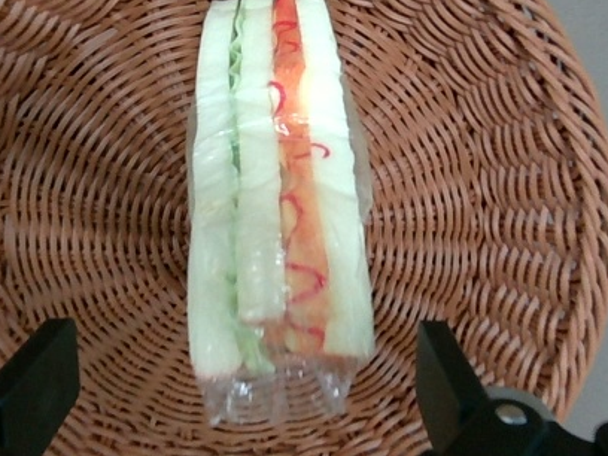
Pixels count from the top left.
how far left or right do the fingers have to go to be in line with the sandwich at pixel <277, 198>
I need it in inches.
right by 0.3
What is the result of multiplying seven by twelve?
Seven multiplied by twelve equals eighty-four.
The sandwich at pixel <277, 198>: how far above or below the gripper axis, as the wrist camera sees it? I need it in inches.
up by 1.5
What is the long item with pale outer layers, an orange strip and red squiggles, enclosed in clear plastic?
It appears to be a wrapped sandwich.
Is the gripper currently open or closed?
The gripper is open, with its two dark fingers spread well apart.
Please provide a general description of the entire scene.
A long sandwich in clear plastic wrapping lies in a brown woven wicker basket. Two black gripper fingers are visible at the lower left and lower right, and a plain grey surface can be seen beyond the basket's rim on the right.
